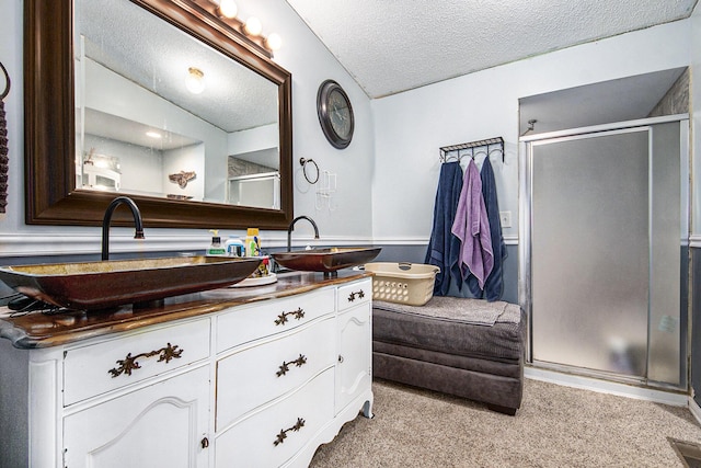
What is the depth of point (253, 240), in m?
1.413
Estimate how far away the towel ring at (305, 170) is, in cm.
203.5
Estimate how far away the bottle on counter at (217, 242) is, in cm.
125.4
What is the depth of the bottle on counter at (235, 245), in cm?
131.4
